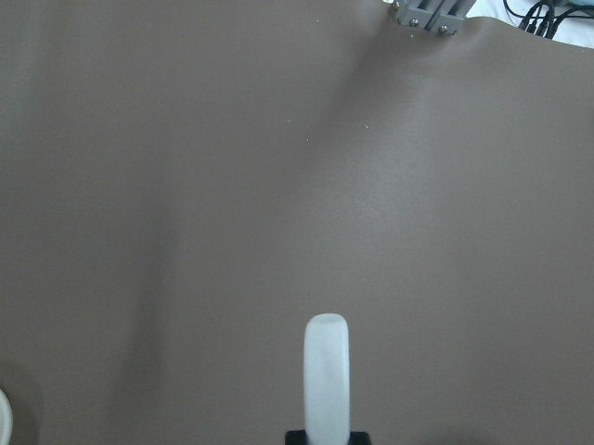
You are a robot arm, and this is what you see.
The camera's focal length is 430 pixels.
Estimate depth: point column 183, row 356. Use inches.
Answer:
11.8 in
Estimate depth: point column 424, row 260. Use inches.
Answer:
14.3 in
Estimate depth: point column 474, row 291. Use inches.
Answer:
14.3 in
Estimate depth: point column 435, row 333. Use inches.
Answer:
13.6 in
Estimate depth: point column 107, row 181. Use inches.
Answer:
12.9 in
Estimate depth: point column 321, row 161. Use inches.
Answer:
14.7 in
